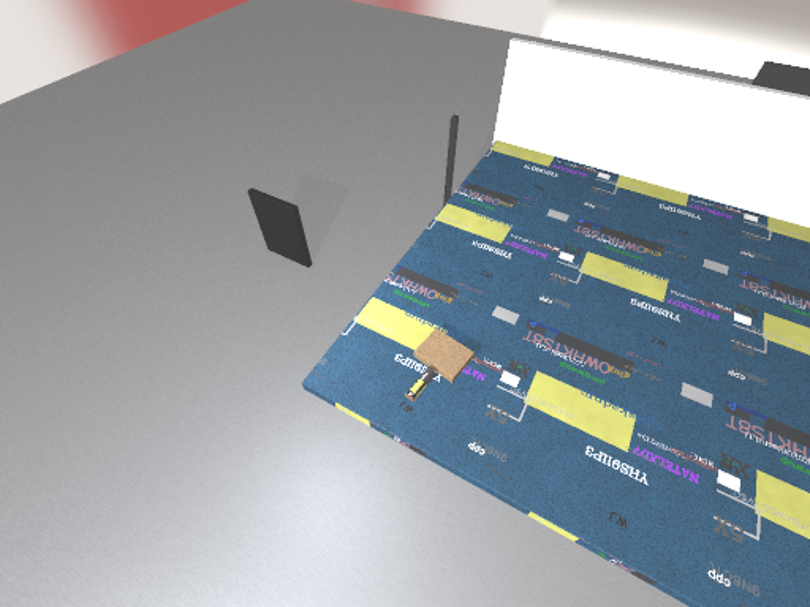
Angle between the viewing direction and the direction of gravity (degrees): 39
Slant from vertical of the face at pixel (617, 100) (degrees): 0
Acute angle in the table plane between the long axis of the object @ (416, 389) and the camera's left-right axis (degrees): 52
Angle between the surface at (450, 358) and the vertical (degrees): 90
